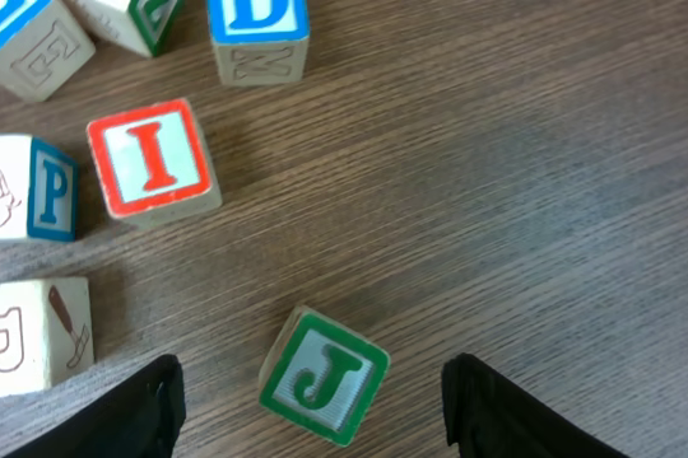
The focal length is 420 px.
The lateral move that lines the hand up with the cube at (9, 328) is 0.085 m left.
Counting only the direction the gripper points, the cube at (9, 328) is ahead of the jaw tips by 0.018 m.
